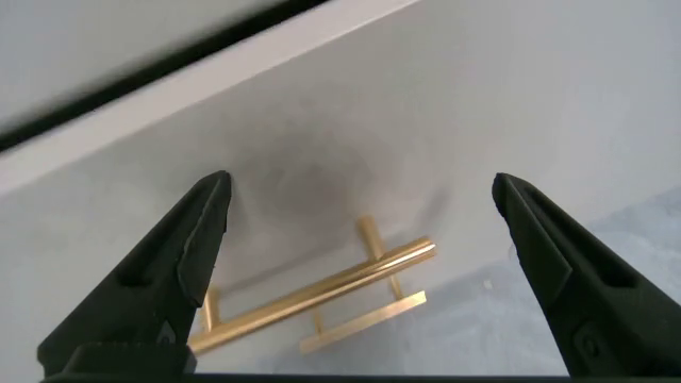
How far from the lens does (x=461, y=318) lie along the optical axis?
594mm

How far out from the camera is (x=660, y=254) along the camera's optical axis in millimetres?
564

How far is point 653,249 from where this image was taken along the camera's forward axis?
1.867 feet

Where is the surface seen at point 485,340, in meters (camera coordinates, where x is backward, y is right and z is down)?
(-0.568, 0.241, 0.244)

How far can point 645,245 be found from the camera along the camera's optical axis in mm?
575

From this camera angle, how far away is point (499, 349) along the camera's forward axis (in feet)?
1.829

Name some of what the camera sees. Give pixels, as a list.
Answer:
- handle (318, 293)

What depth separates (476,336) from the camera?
1.885 ft

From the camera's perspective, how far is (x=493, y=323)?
1.893 feet

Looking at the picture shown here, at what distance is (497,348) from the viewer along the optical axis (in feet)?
1.832
